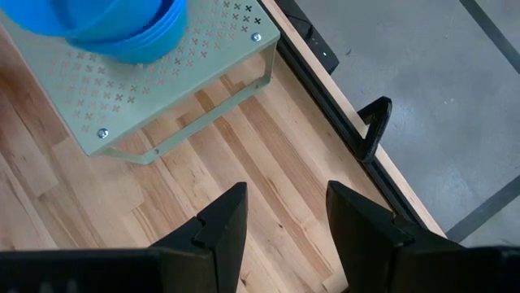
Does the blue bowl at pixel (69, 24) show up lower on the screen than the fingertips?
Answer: no
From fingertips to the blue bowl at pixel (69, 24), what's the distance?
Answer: 18.5 centimeters
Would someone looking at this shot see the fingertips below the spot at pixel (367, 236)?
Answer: no
